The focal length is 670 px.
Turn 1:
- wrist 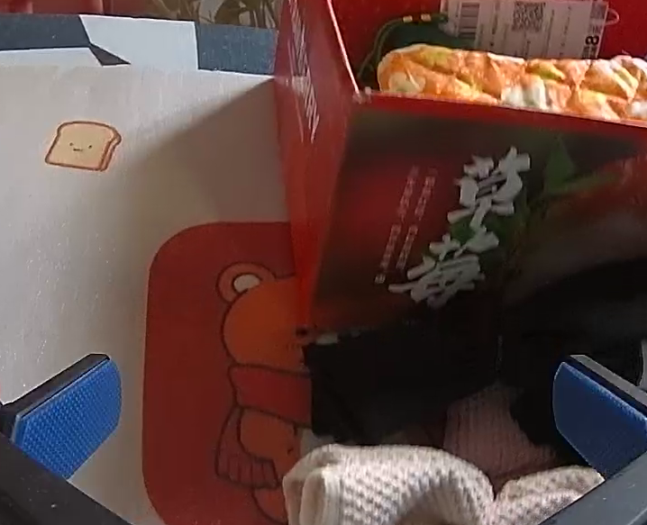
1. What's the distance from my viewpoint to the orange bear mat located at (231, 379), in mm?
293 mm
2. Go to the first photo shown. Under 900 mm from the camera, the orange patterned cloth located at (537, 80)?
Yep
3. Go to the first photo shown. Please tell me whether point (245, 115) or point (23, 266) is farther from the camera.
Point (245, 115)
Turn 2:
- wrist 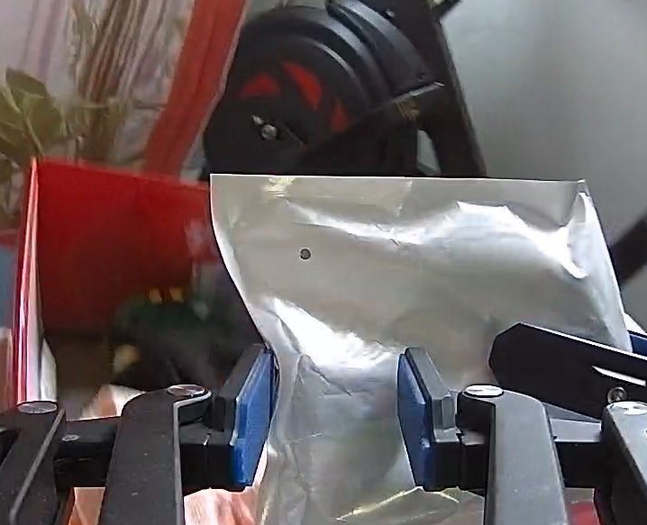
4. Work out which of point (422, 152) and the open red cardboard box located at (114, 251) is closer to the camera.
The open red cardboard box located at (114, 251)
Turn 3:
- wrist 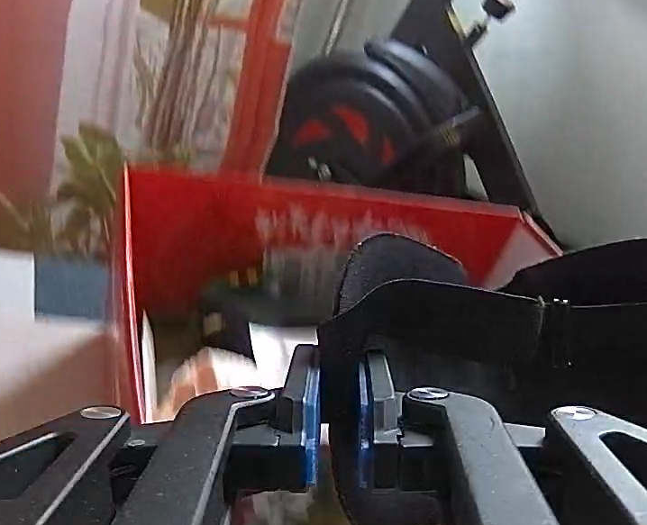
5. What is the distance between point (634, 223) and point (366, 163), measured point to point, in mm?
548 mm
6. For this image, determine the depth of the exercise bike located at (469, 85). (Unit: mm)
1126 mm
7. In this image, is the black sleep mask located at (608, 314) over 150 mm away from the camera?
Yep
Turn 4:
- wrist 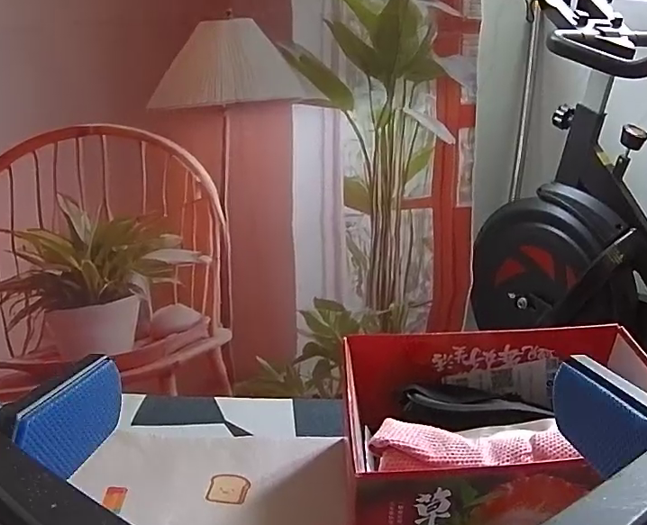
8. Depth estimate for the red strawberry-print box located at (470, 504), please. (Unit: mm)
503 mm
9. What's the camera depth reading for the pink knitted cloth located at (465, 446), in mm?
553 mm
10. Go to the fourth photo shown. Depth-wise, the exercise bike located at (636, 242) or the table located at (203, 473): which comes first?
The table
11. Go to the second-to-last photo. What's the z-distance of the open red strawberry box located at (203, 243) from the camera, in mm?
457 mm
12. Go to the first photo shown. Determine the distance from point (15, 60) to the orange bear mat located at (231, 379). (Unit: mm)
307 mm
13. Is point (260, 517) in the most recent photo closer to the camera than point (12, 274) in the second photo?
Nope
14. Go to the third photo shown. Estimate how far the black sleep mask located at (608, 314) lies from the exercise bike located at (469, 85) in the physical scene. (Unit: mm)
961 mm
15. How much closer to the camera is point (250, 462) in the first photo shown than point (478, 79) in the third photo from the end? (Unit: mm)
1037 mm
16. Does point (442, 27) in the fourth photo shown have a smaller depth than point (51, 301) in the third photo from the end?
Nope
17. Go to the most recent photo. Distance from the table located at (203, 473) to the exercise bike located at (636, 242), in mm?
984 mm
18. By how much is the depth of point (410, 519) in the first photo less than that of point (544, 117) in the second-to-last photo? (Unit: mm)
1110 mm
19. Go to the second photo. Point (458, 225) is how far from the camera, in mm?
189 mm
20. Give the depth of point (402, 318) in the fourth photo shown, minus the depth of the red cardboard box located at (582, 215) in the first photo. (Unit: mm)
989 mm
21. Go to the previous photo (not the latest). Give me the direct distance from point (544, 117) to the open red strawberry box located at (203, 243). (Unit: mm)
1070 mm
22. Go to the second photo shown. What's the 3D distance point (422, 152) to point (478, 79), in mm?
277 mm
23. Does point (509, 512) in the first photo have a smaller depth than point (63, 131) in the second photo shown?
Yep
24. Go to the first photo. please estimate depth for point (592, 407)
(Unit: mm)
122 mm
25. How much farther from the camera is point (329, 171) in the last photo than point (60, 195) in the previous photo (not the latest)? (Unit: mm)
245 mm
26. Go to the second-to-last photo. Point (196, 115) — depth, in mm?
937 mm
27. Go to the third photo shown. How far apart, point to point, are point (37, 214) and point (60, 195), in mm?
39 mm
